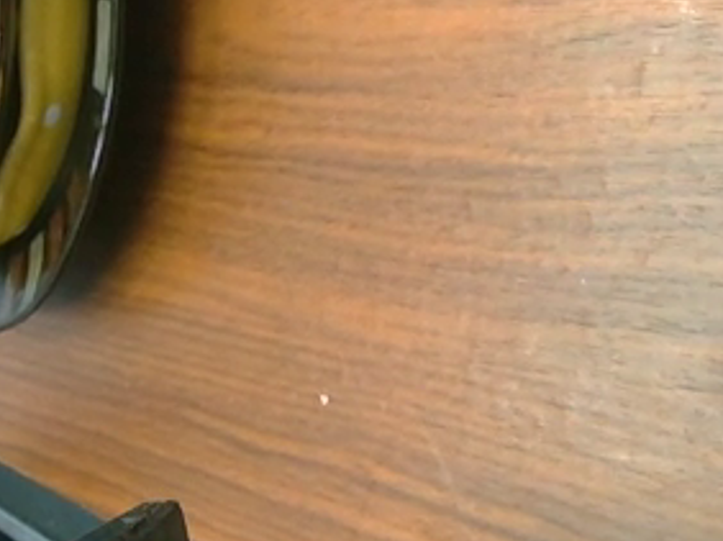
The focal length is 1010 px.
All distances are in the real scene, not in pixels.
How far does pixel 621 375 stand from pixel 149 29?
7.73 inches

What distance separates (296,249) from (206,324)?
4.9cm

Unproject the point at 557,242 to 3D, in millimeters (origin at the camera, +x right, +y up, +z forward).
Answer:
(42, 6, 216)

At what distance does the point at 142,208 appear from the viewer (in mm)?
339

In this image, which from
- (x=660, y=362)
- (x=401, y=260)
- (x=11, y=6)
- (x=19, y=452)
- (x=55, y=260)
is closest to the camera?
(x=660, y=362)

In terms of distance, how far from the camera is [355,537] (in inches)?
10.53

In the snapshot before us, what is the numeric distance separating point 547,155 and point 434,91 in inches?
1.45

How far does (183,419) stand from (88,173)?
0.264ft

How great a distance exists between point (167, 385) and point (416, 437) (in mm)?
114

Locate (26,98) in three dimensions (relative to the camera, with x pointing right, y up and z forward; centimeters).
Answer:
(-9.5, 4.8, 30.7)

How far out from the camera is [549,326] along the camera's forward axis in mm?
217

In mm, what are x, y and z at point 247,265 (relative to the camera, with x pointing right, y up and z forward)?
(-32, 1, 298)

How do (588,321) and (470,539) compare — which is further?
(470,539)

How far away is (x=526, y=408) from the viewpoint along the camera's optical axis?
22.3 centimetres

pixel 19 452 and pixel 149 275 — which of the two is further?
pixel 19 452

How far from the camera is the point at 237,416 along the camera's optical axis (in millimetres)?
305

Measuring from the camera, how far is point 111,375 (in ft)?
1.18

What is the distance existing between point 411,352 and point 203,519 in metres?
0.11

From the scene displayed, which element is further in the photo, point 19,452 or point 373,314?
point 19,452

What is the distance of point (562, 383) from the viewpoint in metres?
0.21

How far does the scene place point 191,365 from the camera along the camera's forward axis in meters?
0.32

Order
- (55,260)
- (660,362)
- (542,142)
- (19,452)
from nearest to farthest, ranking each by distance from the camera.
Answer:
1. (660,362)
2. (542,142)
3. (55,260)
4. (19,452)

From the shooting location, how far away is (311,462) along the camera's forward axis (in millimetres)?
281
